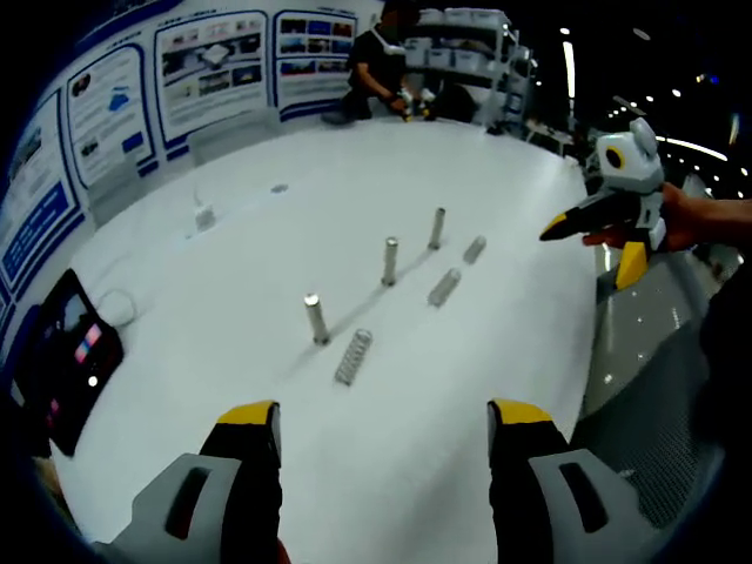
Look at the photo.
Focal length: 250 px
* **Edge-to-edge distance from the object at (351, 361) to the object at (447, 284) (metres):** 0.074 meters
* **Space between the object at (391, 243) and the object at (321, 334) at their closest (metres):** 0.086 meters
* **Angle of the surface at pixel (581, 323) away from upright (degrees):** 90°
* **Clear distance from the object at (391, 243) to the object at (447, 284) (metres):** 0.039 meters
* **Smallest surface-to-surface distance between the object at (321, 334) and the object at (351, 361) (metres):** 0.017 meters
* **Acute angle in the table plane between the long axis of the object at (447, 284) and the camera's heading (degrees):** 37°
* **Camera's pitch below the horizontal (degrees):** 45°
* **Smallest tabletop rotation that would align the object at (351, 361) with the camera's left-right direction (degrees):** 67°
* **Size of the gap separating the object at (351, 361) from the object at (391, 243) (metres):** 0.068 meters
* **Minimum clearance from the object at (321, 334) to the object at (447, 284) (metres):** 0.108 meters
